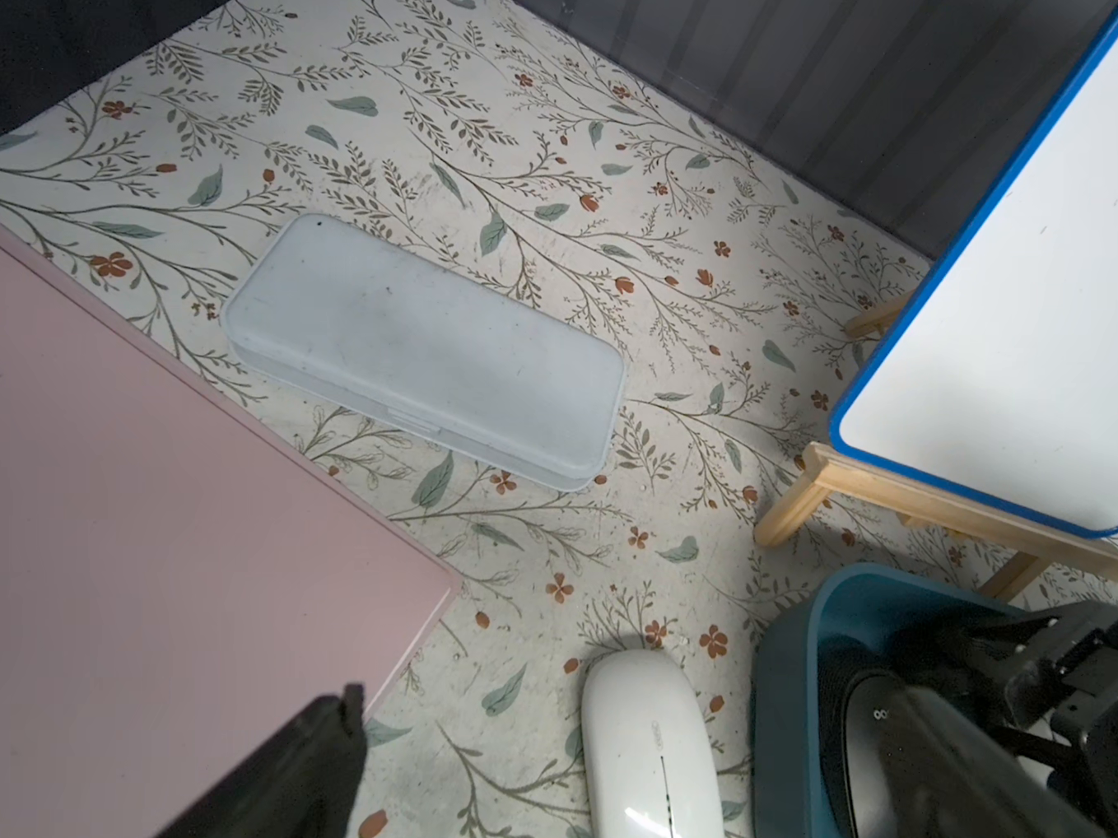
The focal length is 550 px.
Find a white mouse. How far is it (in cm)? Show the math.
Location: (646, 742)
Edge pixels: (587, 785), (714, 771)
Size in pixels = √((714 - 587)² + (785 - 771)²) = 128 px
True size ≈ 5.8 cm
Distance = focal length · true size / size in pixels = 550 · 5.8 / 128 = 24.9 cm
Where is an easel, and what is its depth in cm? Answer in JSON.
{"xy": [833, 474], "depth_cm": 28.3}
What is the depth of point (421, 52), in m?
0.439
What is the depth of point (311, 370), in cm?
27.3
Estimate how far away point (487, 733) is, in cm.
25.5
